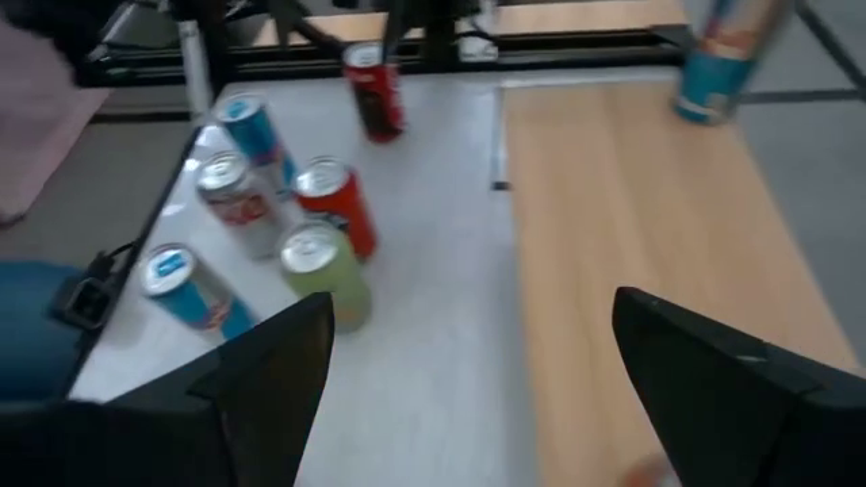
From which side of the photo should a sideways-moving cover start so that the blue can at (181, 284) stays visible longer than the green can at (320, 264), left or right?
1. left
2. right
2
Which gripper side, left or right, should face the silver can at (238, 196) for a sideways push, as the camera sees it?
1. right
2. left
2
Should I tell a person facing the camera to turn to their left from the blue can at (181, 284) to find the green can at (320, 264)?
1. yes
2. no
1
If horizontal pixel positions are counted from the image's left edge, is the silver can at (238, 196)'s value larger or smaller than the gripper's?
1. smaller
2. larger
1
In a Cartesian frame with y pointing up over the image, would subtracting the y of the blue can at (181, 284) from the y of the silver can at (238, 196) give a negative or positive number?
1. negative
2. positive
2
